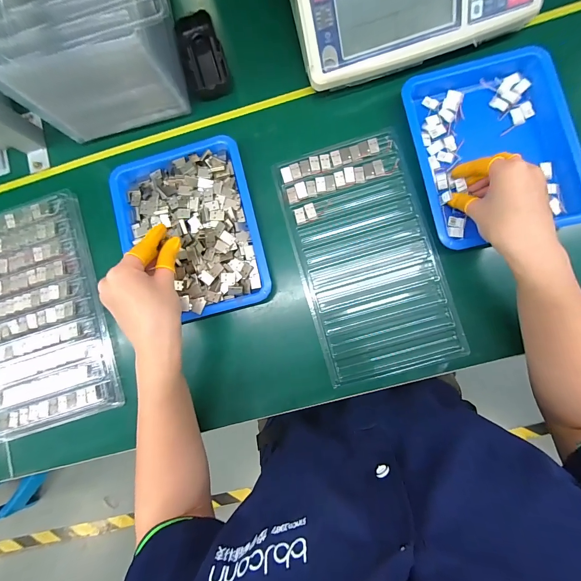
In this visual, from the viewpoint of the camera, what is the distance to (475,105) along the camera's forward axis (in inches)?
14.38

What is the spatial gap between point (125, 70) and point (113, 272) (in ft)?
0.78

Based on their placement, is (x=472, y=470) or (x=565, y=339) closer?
(x=472, y=470)

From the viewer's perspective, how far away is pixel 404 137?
37.4 centimetres

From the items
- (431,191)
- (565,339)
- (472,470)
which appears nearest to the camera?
(472,470)

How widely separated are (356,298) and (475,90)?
0.30 metres

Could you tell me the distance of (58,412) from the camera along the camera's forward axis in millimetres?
381

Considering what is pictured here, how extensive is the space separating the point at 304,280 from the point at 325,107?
23.9 centimetres

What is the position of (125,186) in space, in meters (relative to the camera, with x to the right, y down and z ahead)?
(-0.216, -0.138, 0.395)

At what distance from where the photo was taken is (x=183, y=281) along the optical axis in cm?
36.4

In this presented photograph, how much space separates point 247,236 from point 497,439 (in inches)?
12.43

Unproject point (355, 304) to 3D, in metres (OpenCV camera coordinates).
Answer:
(0.081, 0.017, 0.373)

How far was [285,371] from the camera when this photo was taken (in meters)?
0.38

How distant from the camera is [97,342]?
390 mm

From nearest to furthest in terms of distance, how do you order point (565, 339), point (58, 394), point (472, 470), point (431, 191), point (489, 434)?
point (472, 470)
point (489, 434)
point (565, 339)
point (431, 191)
point (58, 394)

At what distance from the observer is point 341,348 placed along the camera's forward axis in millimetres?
365

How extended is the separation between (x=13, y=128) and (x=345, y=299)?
0.48 m

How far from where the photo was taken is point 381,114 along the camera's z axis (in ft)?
1.26

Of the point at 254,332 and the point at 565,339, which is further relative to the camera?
the point at 254,332

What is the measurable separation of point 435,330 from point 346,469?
20.0 cm

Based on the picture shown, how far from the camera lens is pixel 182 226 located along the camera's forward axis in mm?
374

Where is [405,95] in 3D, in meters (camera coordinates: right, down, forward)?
(0.139, -0.237, 0.355)

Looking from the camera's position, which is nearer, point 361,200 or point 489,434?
point 489,434
